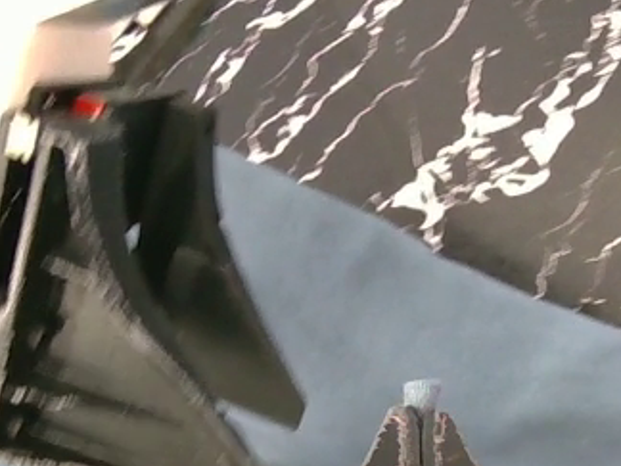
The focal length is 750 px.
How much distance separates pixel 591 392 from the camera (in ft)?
0.939

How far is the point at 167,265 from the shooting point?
0.277 metres

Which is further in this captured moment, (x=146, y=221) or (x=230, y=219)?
(x=230, y=219)

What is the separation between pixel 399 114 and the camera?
1.307 ft

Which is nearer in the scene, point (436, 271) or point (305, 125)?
point (436, 271)

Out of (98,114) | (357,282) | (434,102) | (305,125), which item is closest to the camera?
(98,114)

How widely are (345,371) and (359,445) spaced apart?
3.6 centimetres

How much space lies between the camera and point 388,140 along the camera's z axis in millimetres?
394

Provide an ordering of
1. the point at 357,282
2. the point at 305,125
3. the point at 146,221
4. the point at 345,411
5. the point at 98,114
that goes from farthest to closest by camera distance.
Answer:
1. the point at 305,125
2. the point at 357,282
3. the point at 345,411
4. the point at 146,221
5. the point at 98,114

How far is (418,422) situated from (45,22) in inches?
5.67

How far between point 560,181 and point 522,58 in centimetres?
7.6

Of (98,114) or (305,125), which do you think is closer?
(98,114)

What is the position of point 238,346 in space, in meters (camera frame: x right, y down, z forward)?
(-0.026, 0.042, 0.279)

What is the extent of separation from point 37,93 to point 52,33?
0.053 ft

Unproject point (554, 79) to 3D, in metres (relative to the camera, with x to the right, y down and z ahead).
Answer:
(0.120, -0.076, 0.367)

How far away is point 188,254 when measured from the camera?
275 mm

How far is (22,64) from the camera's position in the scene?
0.211 meters

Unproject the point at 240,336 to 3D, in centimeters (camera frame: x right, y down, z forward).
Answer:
(-2.5, 3.8, 27.8)

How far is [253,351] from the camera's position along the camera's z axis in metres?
0.278

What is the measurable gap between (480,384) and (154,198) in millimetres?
149

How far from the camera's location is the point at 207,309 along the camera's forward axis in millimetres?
278

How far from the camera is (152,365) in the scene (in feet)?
0.713
